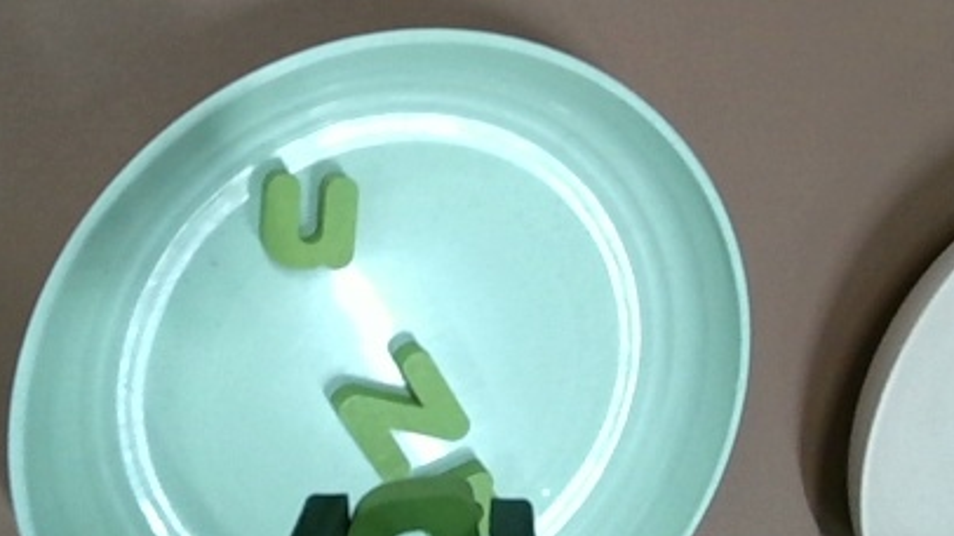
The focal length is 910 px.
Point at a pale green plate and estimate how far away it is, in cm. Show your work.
Position in the image: (548, 236)
Edge pixels: (21, 355), (745, 303)
Size in the image = √((745 - 21)² + (355 - 303)²) = 726 px
Real size ≈ 18.8 cm
Distance = focal length × real size / size in the image = 910 × 18.8 / 726 = 23.6 cm
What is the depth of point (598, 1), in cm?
25.5
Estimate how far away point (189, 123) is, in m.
0.19
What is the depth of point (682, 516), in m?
0.28
